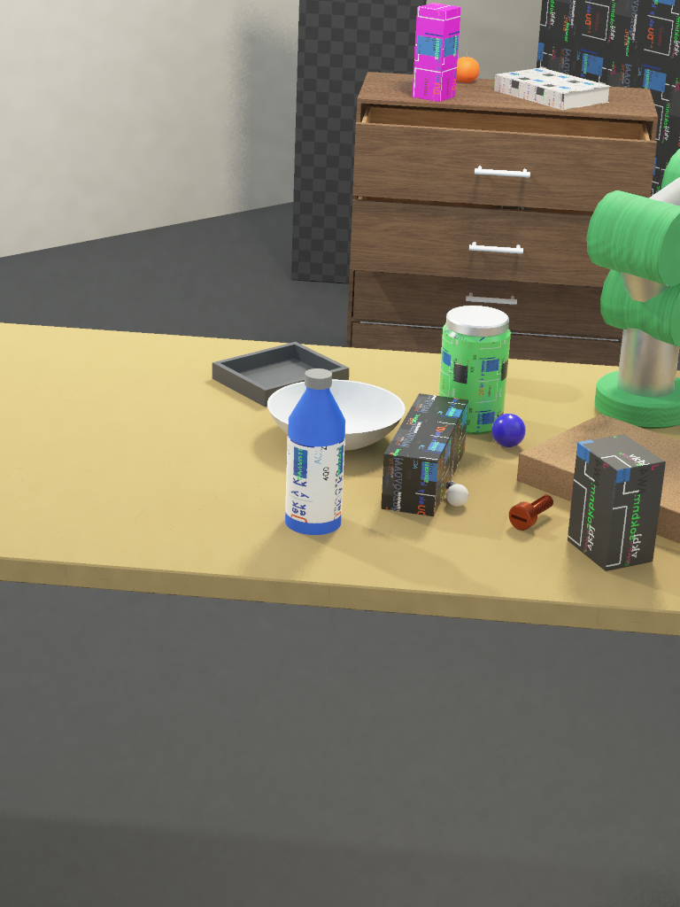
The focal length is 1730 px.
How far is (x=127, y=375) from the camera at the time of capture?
2362 mm

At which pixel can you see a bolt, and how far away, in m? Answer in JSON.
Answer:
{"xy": [529, 512], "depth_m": 1.966}

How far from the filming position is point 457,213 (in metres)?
3.612

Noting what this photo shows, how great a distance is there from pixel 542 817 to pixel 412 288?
56.63 inches

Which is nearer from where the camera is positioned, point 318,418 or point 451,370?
point 318,418

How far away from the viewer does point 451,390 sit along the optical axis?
7.233 feet

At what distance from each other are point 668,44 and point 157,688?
3.690 meters

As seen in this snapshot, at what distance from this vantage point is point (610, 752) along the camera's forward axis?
2966 mm

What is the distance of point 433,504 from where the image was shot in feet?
6.550

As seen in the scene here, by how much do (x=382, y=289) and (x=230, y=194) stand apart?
1.998m

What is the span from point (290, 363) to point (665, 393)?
519 mm

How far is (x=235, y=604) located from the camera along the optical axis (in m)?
3.380

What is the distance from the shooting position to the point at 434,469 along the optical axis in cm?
197.8

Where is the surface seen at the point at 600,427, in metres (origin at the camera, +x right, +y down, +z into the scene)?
(0.327, -0.033, 2.167)

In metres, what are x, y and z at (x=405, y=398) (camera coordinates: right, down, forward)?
(0.089, -0.074, 2.326)

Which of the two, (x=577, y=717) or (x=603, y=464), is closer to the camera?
(x=603, y=464)

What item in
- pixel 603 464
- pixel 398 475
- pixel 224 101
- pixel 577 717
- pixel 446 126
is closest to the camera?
pixel 603 464

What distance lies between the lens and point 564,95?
3.666m
